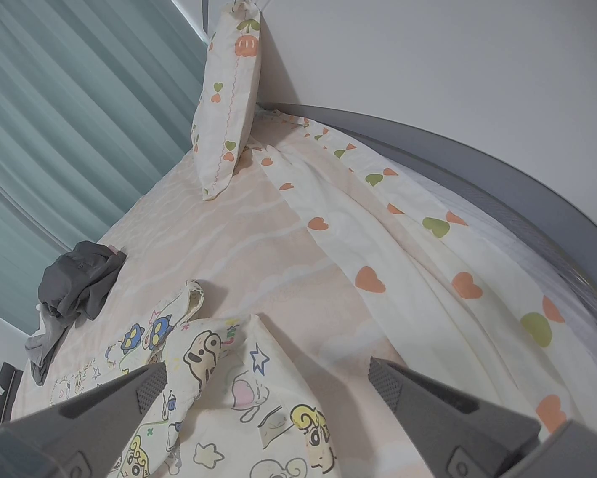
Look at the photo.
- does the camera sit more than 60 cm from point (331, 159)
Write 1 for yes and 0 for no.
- 0
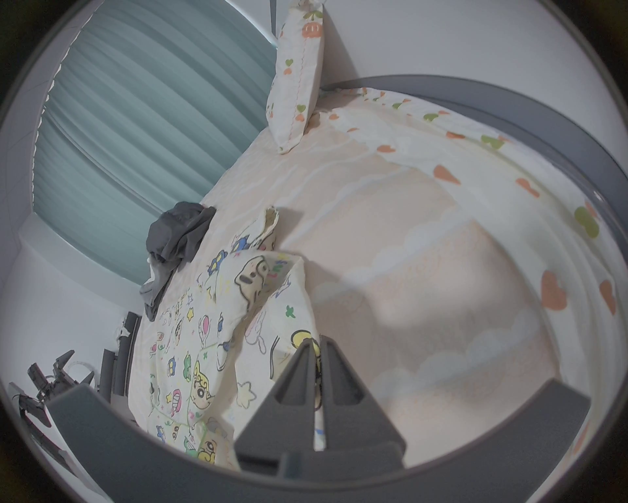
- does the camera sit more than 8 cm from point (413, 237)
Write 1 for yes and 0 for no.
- 1
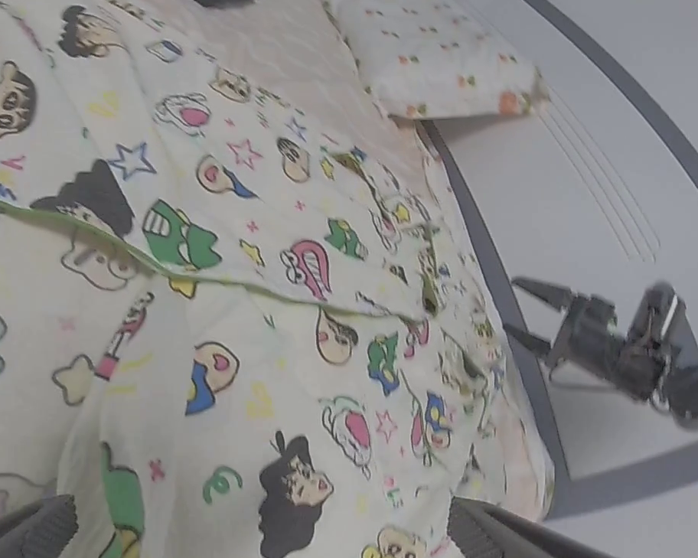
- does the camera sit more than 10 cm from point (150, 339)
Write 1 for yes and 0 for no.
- 1
